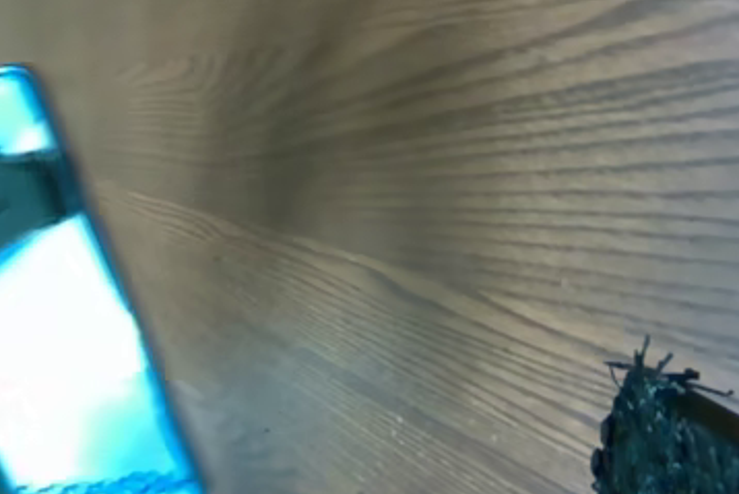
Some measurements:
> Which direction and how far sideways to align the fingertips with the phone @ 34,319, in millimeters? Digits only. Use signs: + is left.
83
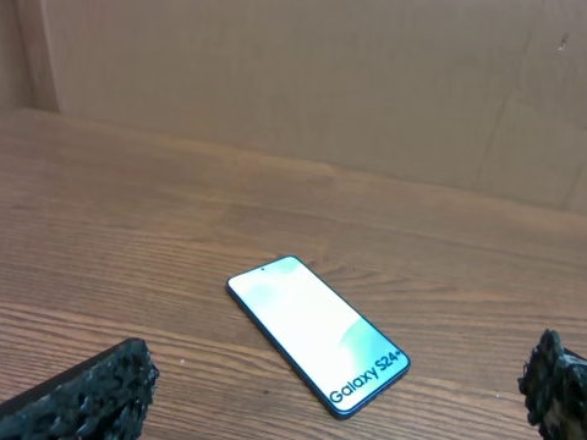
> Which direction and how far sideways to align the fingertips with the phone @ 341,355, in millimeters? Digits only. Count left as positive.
4
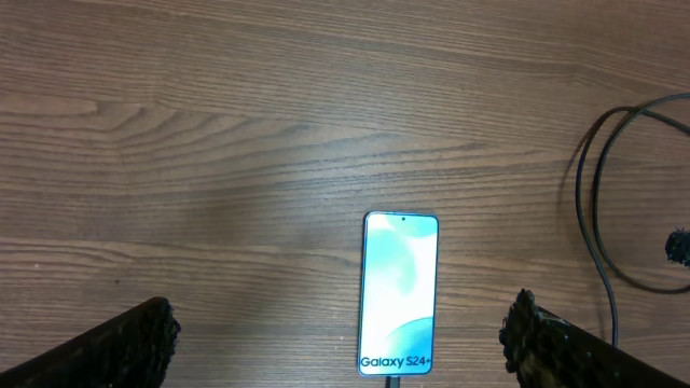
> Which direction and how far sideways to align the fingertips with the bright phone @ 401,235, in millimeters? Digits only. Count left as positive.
-55
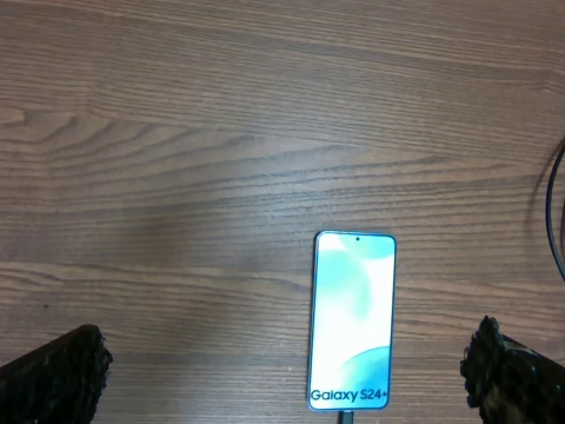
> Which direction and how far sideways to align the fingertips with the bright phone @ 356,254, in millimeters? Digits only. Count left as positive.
-57
